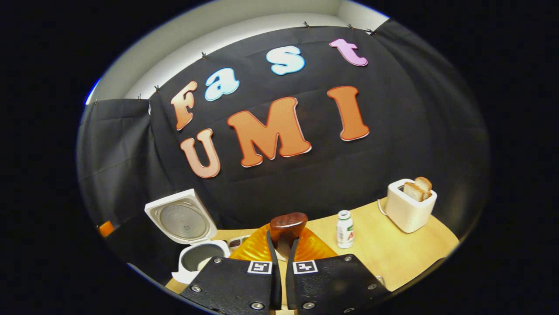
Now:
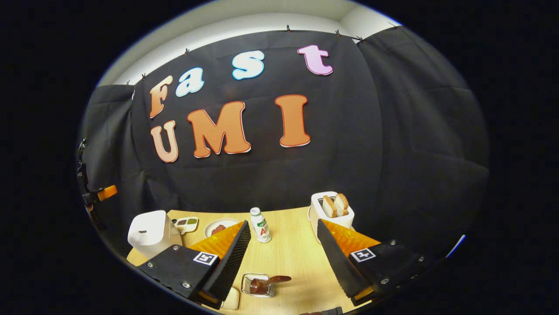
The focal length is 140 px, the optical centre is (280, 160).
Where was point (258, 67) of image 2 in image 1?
[298, 61]
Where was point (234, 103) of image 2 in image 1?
[284, 100]
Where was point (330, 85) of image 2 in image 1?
[371, 75]
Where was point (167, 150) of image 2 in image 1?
[205, 164]
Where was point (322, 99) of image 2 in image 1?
[369, 89]
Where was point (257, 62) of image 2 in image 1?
[294, 57]
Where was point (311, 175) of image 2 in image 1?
[374, 168]
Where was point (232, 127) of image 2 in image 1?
[287, 126]
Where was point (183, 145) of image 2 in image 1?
[225, 155]
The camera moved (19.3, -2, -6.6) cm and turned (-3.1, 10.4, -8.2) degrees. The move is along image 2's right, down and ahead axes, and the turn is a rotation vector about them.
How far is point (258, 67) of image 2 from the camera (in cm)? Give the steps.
Same point in image 1: (298, 61)
Lens distortion: too large to triangulate
Depth ~ 60.2 cm
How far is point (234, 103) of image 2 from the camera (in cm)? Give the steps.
Same point in image 1: (284, 100)
Lens distortion: too large to triangulate
Depth ~ 65.7 cm
